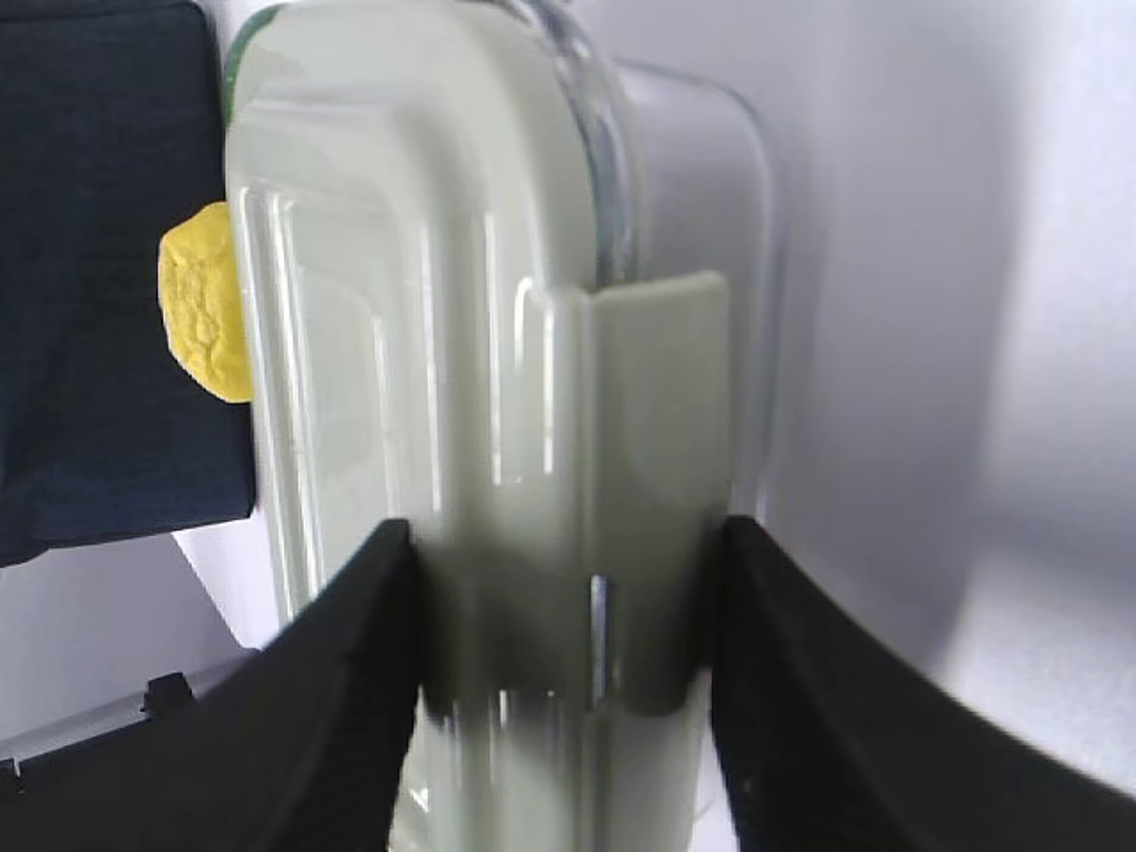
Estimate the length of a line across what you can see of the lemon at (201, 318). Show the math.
Physical span ≈ 5.9 cm
Endpoints: (189, 220), (211, 393)
Apparent span = √((211 − 189)² + (393 − 220)²) = 174 px
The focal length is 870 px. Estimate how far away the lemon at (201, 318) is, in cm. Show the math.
Distance = focal length × physical span ÷ apparent span = 870 × 5.9 ÷ 174 = 29.5 cm
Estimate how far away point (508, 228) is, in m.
0.092
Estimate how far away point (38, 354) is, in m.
0.334
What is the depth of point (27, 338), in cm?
33.0
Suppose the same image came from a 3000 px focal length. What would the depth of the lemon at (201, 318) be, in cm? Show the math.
Distance = focal length × physical span ÷ apparent span = 3000 × 5.9 ÷ 174 = 101.7 cm
